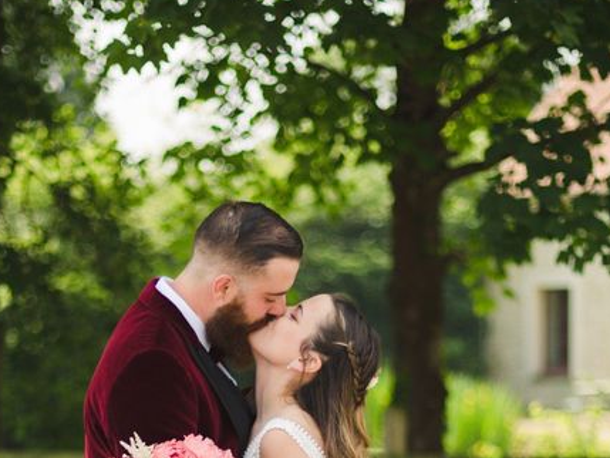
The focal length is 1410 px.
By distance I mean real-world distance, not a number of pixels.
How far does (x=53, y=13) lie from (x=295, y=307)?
596 centimetres

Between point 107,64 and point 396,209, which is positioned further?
point 396,209

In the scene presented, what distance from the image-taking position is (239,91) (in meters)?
8.89

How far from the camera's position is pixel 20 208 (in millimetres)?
11039

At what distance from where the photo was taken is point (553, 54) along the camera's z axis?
6.83 meters

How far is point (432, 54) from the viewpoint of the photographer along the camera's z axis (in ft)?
25.4

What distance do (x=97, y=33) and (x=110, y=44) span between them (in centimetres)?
316

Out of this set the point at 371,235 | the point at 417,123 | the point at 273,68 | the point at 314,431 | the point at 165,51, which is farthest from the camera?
the point at 371,235

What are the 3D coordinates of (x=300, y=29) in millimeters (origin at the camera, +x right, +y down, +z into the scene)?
(-24, -1093, 7763)

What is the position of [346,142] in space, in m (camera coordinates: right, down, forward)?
(0.28, -0.58, 9.58)

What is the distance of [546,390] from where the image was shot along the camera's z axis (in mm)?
28023

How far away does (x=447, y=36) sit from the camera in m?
9.27

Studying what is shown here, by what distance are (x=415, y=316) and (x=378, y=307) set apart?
21.0 meters

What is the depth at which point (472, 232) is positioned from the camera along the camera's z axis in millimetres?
8390

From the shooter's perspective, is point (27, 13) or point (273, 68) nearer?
point (273, 68)

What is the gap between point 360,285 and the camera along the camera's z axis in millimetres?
30577

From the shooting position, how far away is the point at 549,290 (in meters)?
29.0

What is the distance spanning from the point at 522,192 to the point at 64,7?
13.1 ft

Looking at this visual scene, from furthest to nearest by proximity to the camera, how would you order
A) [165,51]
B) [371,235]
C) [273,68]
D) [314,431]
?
1. [371,235]
2. [273,68]
3. [165,51]
4. [314,431]

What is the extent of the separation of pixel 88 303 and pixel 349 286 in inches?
819

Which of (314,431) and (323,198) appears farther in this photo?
(323,198)

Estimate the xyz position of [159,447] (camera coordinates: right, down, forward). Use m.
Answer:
(-0.35, 0.52, 3.38)

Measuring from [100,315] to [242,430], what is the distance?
623 centimetres
